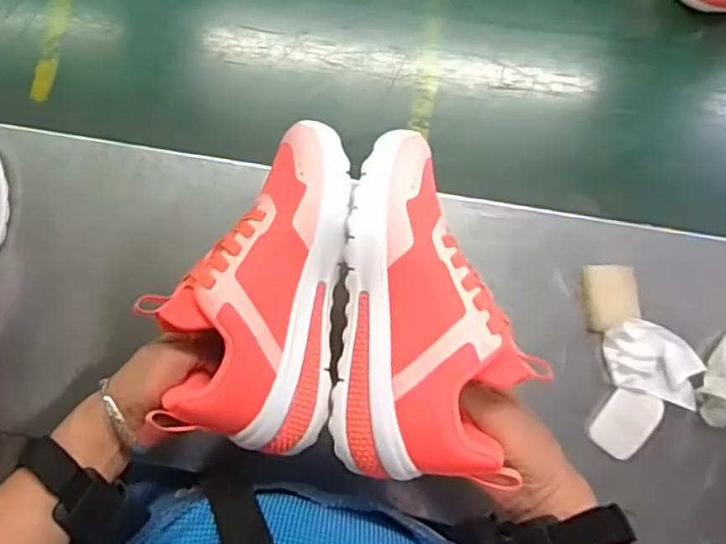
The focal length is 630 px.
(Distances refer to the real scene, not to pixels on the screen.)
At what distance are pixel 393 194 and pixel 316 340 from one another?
0.11 metres

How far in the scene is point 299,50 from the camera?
560 millimetres

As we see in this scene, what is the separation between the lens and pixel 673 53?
0.61 meters

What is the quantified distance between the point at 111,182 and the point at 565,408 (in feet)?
1.38

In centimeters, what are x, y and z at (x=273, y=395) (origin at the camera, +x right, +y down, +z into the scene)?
(-5.9, 7.6, 39.7)

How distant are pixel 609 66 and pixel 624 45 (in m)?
0.02

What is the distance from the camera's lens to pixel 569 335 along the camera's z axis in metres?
0.56

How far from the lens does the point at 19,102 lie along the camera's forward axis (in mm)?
521

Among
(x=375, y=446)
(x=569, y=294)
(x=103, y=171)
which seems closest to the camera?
(x=375, y=446)

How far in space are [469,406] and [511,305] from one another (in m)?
0.15

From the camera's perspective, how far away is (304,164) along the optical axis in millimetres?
422

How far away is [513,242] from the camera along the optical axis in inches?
22.03

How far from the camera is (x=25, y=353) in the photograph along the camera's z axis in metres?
0.51

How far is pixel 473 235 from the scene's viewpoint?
0.55 m

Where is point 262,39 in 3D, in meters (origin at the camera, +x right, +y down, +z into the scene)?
(-0.095, -0.216, 0.560)

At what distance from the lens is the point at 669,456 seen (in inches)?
22.51

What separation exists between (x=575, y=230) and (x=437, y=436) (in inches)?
9.73

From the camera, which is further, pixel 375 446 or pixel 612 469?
pixel 612 469

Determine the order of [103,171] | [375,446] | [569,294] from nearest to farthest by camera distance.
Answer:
[375,446] → [103,171] → [569,294]

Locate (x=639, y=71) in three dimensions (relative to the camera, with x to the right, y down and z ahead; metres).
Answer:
(0.237, -0.182, 0.607)

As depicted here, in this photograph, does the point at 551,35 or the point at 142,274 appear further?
the point at 551,35

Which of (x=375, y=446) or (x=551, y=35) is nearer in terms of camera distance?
(x=375, y=446)

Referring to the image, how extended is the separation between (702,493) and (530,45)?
15.38 inches
